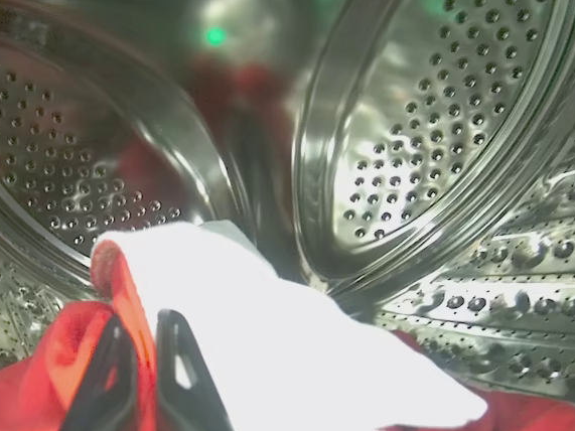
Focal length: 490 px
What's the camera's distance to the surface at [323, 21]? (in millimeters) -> The camera sees the surface at [323, 21] at a depth of 374 millimeters.
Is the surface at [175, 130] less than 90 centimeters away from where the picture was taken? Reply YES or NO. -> YES.
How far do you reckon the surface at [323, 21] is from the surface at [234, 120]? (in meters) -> The surface at [234, 120] lies at a distance from the surface at [323, 21] of about 0.091 meters.
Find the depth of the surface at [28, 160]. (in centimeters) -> The surface at [28, 160] sits 40.1 centimeters from the camera.
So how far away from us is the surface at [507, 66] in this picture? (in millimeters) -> The camera is separated from the surface at [507, 66] by 408 millimeters.
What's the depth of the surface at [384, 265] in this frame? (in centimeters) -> The surface at [384, 265] appears at a camera distance of 45.7 centimeters.
